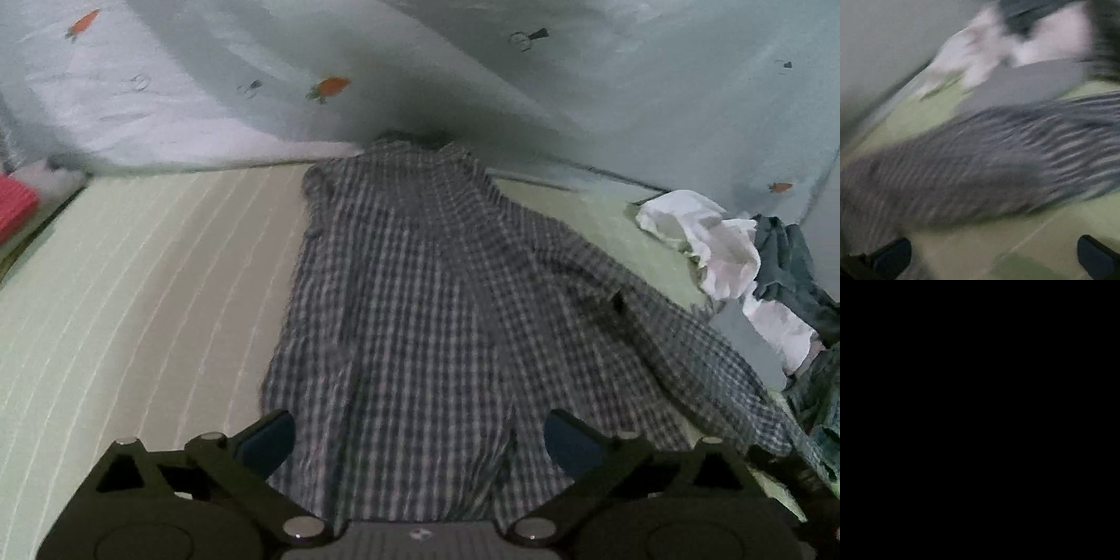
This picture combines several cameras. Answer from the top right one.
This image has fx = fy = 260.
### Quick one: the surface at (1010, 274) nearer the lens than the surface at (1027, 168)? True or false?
True

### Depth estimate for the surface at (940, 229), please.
Looks like 20.9 centimeters.

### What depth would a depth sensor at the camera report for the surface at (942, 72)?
Its depth is about 47.4 centimeters.

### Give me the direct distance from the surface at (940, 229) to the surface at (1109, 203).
Best guess: 13.9 centimeters.

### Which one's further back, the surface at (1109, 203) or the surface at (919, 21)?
The surface at (919, 21) is more distant.

